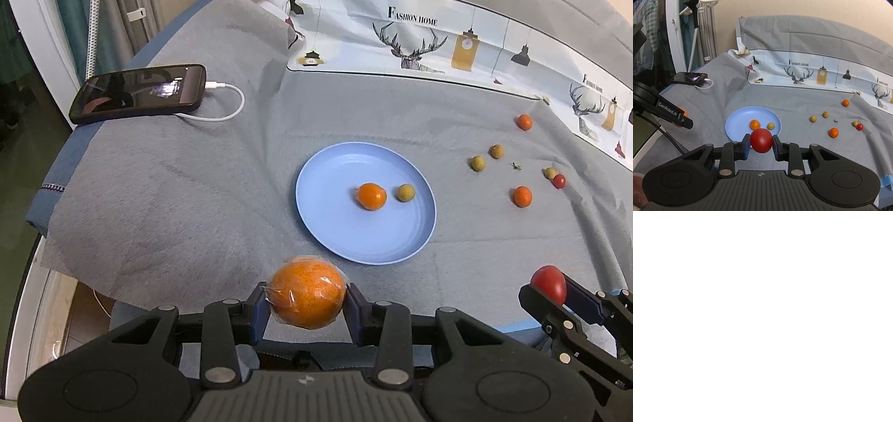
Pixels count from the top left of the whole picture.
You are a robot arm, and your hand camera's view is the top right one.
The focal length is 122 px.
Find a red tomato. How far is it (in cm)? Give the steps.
Pixel: (761, 140)
Endpoints: (761, 128), (761, 153)
Size in pixels = 153 - 128 = 25 px
True size ≈ 2.8 cm
Distance from the camera = focal length · true size / size in pixels = 122 · 2.8 / 25 = 13.7 cm
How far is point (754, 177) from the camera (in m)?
0.055
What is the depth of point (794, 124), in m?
0.460
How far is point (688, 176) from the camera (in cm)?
4.7
